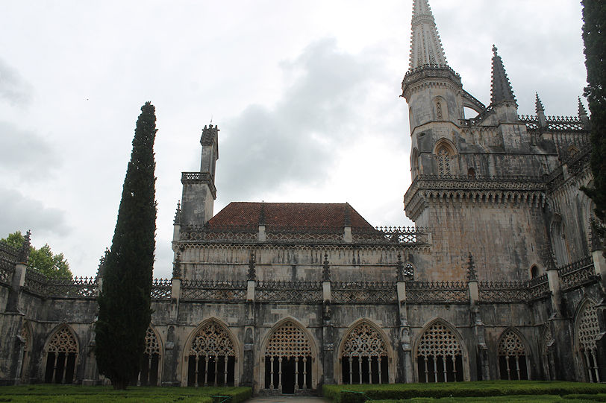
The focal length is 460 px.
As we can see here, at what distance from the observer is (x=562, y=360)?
21.5m

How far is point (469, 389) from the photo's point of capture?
16359 mm

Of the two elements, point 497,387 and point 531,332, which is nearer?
point 497,387

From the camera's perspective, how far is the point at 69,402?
11523 millimetres

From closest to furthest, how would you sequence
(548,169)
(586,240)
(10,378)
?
(10,378) < (586,240) < (548,169)

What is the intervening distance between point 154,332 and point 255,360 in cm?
534

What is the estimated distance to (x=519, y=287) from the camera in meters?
25.4

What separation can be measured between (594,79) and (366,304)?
14.4 meters

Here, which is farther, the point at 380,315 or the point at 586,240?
the point at 586,240

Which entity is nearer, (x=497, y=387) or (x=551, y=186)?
(x=497, y=387)

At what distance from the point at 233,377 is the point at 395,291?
9654 mm

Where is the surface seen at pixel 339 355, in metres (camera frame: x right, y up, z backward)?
(1.85, -7.91, -23.39)

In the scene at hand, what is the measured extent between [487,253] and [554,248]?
212 inches

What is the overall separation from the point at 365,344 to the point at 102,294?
12986mm

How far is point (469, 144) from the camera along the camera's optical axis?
38.3 meters

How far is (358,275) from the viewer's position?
33375 millimetres

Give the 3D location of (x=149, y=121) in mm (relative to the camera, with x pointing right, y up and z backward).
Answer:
(-7484, 3897, -22281)

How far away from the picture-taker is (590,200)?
30281mm

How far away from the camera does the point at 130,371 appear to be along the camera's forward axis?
19.0 meters

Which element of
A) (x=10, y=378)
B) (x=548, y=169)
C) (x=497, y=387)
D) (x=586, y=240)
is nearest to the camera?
(x=497, y=387)

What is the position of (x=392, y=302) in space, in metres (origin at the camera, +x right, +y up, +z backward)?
(4.73, -5.38, -24.22)

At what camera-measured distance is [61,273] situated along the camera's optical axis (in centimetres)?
5009

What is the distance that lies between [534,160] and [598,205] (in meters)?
22.3
